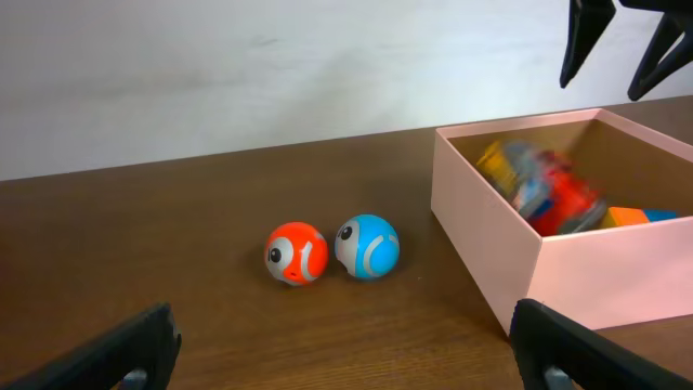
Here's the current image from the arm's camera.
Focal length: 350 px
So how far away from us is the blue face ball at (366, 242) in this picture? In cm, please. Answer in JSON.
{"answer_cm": 30.2}
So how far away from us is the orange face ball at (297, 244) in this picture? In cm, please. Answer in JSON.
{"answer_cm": 30.4}
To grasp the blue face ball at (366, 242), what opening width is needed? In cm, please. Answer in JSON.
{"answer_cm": 5.3}
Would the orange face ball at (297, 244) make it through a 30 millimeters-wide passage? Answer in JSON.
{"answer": false}
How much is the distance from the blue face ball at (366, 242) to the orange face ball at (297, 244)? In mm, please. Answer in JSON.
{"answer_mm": 60}
